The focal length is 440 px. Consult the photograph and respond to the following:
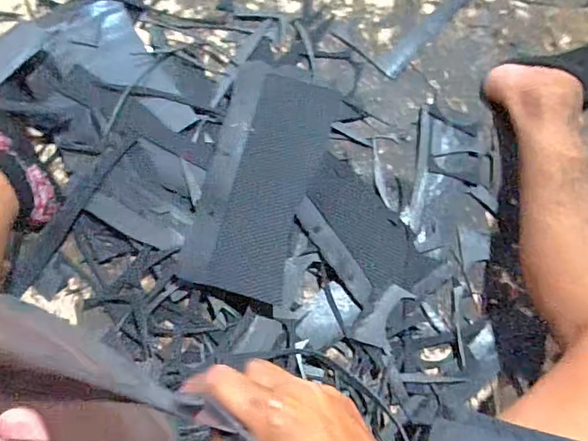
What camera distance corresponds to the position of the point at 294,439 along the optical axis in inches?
9.41

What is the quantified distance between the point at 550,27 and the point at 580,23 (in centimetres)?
4.7

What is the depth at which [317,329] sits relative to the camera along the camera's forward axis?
0.534 metres

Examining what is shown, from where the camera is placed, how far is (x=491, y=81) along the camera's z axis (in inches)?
24.39

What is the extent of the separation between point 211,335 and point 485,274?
1.164ft

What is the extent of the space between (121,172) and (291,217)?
0.725 feet

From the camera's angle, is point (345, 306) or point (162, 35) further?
point (162, 35)

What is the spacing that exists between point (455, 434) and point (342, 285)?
20.2 cm

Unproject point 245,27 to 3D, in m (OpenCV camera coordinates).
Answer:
(-0.073, -0.286, 0.649)

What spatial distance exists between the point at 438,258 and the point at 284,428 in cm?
39.4

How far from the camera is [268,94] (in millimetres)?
572

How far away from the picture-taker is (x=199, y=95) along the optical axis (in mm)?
589

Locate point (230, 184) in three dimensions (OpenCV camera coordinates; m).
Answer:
(-0.079, -0.045, 0.537)

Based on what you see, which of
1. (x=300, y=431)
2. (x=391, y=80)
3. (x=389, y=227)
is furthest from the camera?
(x=391, y=80)

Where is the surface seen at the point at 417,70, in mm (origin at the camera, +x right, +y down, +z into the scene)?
(176, -216, 648)

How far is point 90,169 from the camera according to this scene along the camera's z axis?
54.0 cm

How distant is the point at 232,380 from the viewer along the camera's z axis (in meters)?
0.258

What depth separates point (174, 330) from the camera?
0.522m

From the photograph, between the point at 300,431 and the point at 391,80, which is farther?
the point at 391,80

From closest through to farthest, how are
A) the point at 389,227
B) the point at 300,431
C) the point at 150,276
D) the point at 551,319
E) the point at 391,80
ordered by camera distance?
the point at 300,431 < the point at 551,319 < the point at 150,276 < the point at 389,227 < the point at 391,80

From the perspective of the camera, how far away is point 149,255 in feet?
1.724

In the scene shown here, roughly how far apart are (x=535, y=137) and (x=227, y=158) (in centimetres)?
37.8

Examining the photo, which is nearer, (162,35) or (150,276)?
(150,276)
